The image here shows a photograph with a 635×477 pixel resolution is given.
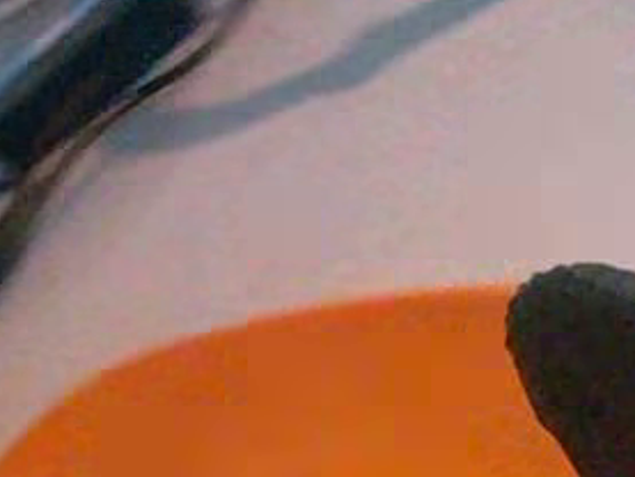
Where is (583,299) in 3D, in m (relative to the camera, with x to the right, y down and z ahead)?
(0.025, 0.006, 0.094)

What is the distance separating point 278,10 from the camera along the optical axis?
42.1 cm

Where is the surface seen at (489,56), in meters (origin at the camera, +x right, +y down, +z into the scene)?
(0.052, -0.056, 0.293)

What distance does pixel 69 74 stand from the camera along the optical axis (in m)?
0.451

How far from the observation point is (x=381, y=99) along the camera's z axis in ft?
1.022

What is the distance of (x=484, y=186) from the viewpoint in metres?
0.249

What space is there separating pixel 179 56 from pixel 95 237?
0.128m

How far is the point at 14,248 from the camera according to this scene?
392 mm

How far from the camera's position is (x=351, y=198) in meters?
0.281

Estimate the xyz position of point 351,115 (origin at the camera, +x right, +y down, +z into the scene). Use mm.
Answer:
(11, -41, 316)

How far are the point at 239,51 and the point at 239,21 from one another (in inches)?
1.23

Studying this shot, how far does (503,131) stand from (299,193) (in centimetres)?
7.0

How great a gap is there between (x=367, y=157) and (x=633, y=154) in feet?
0.289

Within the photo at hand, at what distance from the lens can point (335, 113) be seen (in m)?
0.324

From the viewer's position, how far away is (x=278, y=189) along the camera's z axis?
1.016ft

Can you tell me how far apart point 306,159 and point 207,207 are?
41mm

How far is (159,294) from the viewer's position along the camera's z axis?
0.306 metres

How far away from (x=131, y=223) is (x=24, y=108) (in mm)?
137
